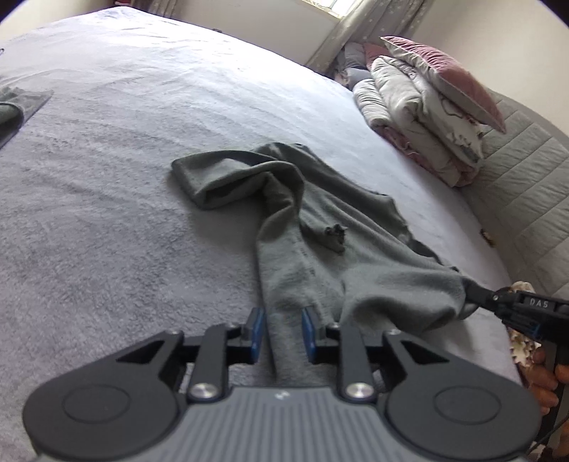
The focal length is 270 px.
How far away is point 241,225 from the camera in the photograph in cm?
26.6

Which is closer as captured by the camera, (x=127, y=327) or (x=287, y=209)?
(x=127, y=327)

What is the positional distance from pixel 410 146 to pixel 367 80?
0.514 m

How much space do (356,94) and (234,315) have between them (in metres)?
1.269

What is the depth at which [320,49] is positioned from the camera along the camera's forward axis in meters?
1.865

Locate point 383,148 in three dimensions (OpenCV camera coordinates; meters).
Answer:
(0.327, -0.331, 0.765)

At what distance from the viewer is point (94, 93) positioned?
285 millimetres

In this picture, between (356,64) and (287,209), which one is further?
(356,64)

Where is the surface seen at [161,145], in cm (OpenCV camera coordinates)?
(-14.7, -12.9, 28.3)

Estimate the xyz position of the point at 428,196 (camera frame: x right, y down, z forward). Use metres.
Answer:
(0.429, -0.159, 0.683)

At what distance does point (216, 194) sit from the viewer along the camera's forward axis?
0.840ft

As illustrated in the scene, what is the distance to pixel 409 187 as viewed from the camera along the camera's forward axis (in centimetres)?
63.7

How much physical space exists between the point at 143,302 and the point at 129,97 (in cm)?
34.6

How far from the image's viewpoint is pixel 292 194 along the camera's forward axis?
0.289 m

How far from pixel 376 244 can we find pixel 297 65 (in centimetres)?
124.9

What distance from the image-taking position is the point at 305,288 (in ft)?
0.682

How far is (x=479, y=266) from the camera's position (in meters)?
0.583

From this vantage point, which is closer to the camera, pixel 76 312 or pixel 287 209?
pixel 76 312

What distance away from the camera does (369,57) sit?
165.6 centimetres

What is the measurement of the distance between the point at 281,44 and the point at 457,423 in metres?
2.631

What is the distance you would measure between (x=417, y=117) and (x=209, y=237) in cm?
90.9

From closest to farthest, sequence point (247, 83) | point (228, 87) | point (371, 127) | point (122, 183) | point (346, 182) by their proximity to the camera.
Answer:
point (122, 183) < point (346, 182) < point (228, 87) < point (247, 83) < point (371, 127)

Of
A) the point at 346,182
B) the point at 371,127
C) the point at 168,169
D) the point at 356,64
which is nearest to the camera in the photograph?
the point at 168,169
